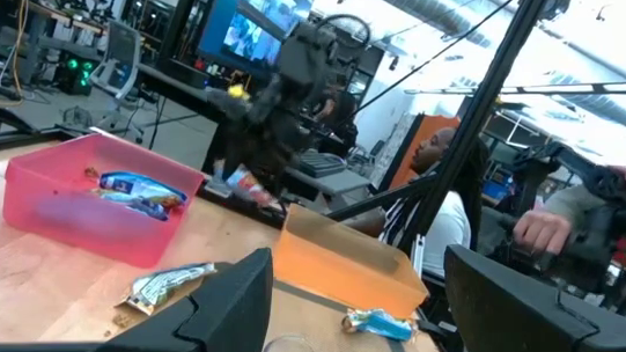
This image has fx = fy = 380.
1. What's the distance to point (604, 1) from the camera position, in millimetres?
3393 mm
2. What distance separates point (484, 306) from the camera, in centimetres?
8.1 cm
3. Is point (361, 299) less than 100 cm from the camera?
Yep
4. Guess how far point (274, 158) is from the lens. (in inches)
22.1 in
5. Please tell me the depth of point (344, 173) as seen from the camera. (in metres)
1.434 m
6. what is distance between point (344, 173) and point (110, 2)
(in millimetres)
4021 mm
